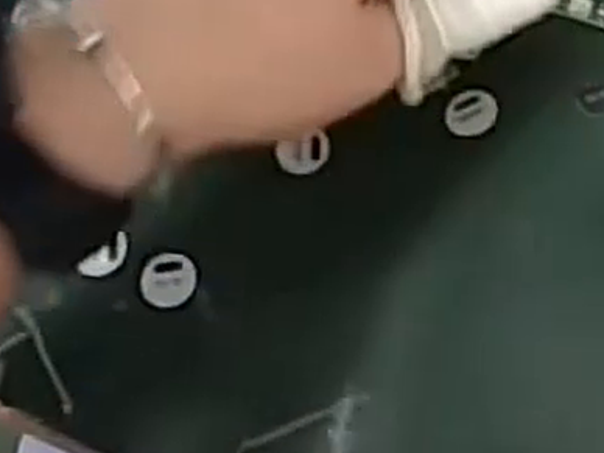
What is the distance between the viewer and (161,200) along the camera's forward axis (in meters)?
0.38

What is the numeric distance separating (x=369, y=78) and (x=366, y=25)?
14mm

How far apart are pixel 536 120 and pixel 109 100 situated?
142mm

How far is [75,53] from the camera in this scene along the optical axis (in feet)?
0.94

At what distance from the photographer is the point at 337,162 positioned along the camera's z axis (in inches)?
14.89

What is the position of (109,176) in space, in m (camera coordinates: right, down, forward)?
(-0.045, -0.012, 0.291)

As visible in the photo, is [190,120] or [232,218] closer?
[190,120]

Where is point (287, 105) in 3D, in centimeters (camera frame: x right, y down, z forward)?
(-0.4, -3.2, 30.9)

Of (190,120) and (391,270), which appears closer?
(190,120)

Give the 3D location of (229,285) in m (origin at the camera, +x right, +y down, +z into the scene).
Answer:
(-0.022, 0.018, 0.373)

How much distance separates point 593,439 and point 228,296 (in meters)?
0.12

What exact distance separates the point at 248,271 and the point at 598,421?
116 mm

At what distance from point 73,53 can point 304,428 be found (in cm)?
13.0

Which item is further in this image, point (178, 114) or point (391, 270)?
point (391, 270)

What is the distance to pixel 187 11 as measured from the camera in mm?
303

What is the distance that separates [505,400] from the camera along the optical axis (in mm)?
349

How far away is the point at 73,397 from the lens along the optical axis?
36.7 cm

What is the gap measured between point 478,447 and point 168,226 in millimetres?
119

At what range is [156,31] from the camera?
298 mm

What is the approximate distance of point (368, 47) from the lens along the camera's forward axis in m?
0.32

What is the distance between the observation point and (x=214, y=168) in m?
0.38
